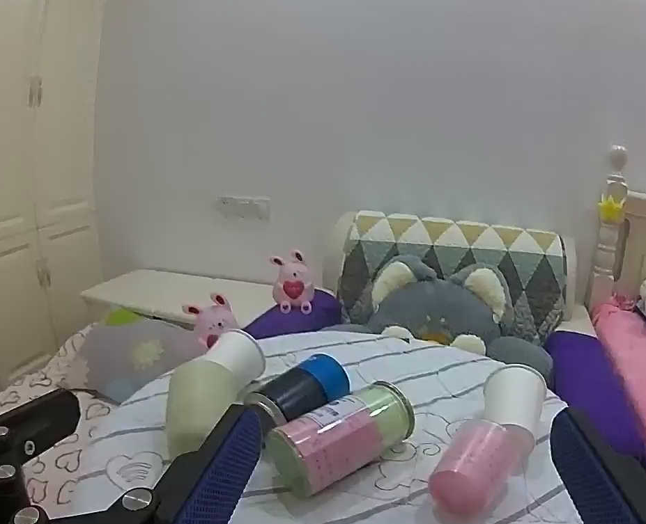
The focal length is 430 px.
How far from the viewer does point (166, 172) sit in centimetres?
177.9

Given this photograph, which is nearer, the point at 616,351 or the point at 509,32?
the point at 616,351

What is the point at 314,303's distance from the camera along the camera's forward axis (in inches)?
46.48

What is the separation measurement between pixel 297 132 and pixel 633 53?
3.860 feet

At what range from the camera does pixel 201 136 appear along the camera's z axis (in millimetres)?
1665

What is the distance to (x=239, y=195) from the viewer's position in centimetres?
165.5

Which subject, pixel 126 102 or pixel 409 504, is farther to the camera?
pixel 126 102

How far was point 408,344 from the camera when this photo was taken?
629 millimetres

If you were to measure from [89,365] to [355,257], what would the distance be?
94.6 cm

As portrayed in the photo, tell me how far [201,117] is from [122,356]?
0.97 metres

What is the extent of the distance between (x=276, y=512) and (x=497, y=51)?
1340 millimetres

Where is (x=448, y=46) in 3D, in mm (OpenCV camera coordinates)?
(369, -703, 1214)

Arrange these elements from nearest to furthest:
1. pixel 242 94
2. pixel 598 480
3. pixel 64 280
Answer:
pixel 598 480 < pixel 242 94 < pixel 64 280

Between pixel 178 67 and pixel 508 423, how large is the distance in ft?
5.95

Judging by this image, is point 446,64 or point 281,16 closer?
point 446,64

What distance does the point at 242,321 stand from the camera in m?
1.36

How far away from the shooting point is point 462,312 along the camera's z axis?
1037mm

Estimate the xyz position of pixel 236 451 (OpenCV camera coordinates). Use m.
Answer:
(-0.024, 0.048, 0.102)

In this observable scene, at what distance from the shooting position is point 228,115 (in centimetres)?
159.6

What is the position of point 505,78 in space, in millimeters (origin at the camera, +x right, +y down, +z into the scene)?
(540, -589, 1166)

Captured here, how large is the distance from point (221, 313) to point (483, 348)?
615 mm

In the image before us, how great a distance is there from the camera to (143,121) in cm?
177.7

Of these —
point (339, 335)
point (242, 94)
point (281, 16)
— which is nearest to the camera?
point (339, 335)
